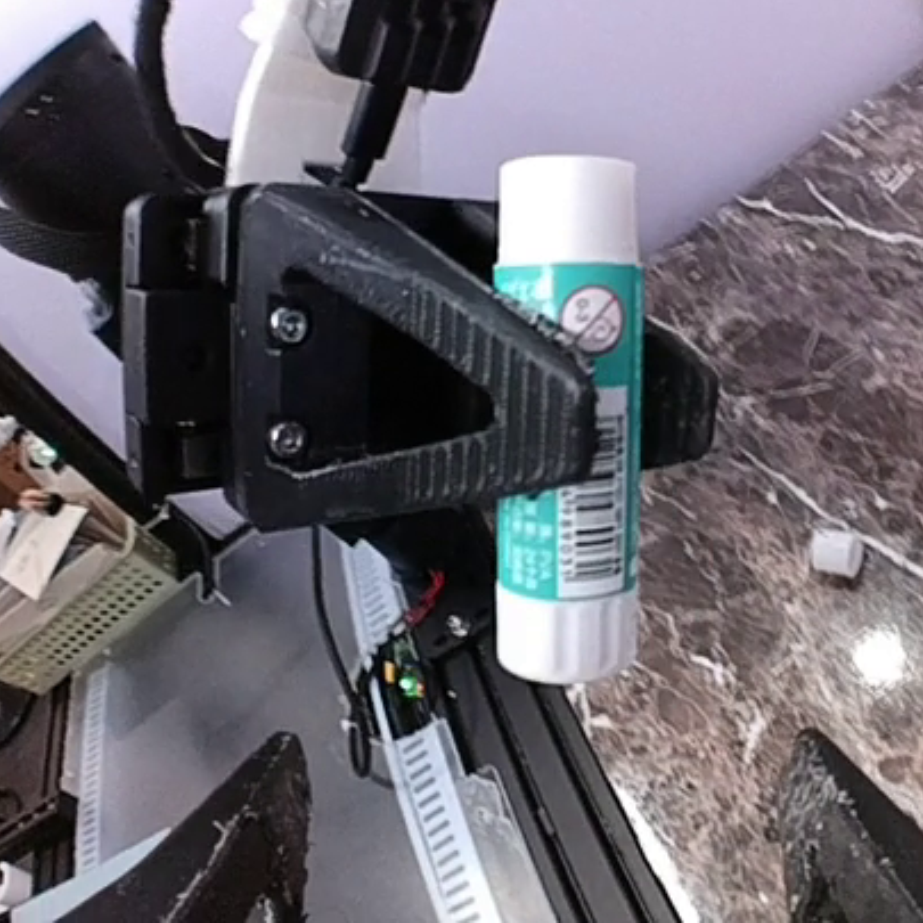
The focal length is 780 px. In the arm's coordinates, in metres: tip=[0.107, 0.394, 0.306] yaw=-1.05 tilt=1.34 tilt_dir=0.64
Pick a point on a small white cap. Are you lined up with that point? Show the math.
Small white cap: at (566, 206)
Going straight down, the gripper lands: below the picture
Gap right in the picture ≈ 0.024 m
Gap up in the picture ≈ 0.064 m
Picture right, in the arm's axes = (cos(yaw), sin(yaw)) = (cos(-1.05), sin(-1.05)) = (0.498, -0.867)
Picture up, in the arm's axes = (-sin(yaw), cos(yaw)) = (0.867, 0.498)
Move = gap right · picture right + gap up · picture up = 0.024 · (0.498, -0.867) + 0.064 · (0.867, 0.498) = (0.067, 0.011) m
New position = tip + move = (0.107, 0.394) + (0.067, 0.011) = (0.174, 0.405) m
Distance to move = √(0.067² + 0.011²) = 0.068 m
Lined up (within 0.02 m)? 0.068 ≥ 0.02, so no
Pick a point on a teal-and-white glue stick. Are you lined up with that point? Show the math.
Teal-and-white glue stick: at (570, 267)
Going straight down, the gripper lands: below the picture
Gap right in the picture ≈ 0.021 m
Gap up in the picture ≈ 0.058 m
Picture right, in the arm's axes = (cos(yaw), sin(yaw)) = (cos(-1.05), sin(-1.05)) = (0.498, -0.867)
Picture up, in the arm's axes = (-sin(yaw), cos(yaw)) = (0.867, 0.498)
Move = gap right · picture right + gap up · picture up = 0.021 · (0.498, -0.867) + 0.058 · (0.867, 0.498) = (0.061, 0.011) m
New position = tip + move = (0.107, 0.394) + (0.061, 0.011) = (0.168, 0.405) m
Distance to move = √(0.061² + 0.011²) = 0.062 m
Lined up (within 0.02 m)? 0.062 ≥ 0.02, so no
